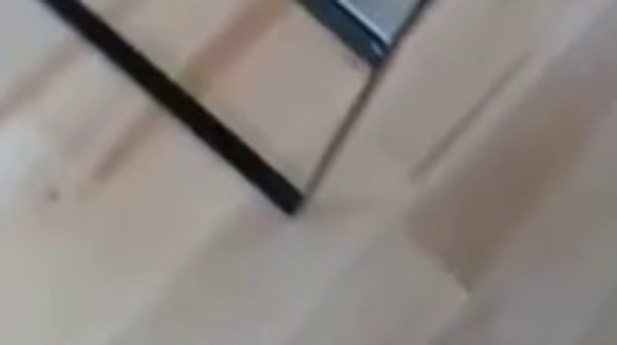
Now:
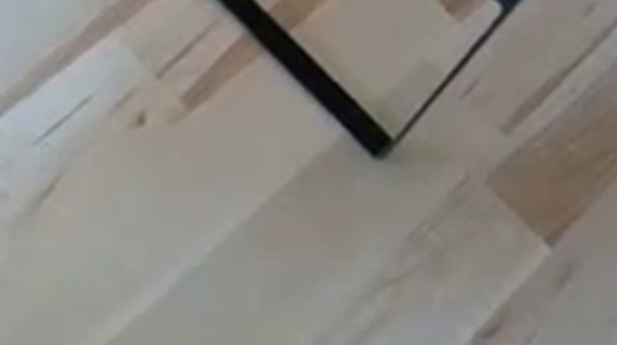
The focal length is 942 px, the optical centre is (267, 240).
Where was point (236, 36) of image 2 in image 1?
[142, 106]
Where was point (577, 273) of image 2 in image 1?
[496, 313]
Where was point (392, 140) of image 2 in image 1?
[304, 197]
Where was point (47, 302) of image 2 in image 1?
out of view
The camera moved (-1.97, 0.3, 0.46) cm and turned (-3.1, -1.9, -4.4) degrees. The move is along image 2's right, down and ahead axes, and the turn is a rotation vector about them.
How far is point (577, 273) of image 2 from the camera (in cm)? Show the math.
Match in image 1: (496, 313)
Lens distortion: small
Without the rotation = (496, 313) rotated by (3.1, 1.9, 4.4) degrees = (524, 281)
Parallax in x = 524 - 577 = -53 px
Pixels from centre = 524 - 267 = 257 px
Depth = (focal length * move right - pixels from centre * move ahead) / parallax = (942 * (-1.97) - 257 * 0.46) / (-53) = (-1855.74 - 118.22) / (-53) = -1973.96 / (-53) = 37.2 cm
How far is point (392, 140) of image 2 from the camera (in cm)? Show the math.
Match in image 1: (304, 197)
Lens distortion: small
Without the rotation = (304, 197) rotated by (3.1, 1.9, 4.4) degrees = (341, 150)
Parallax in x = 341 - 392 = -51 px
Pixels from centre = 341 - 267 = 74 px
Depth = (focal length * move right - pixels from centre * move ahead) / parallax = (942 * (-1.97) - 74 * 0.46) / (-51) = (-1855.74 - 34.04) / (-51) = -1889.78 / (-51) = 37.1 cm
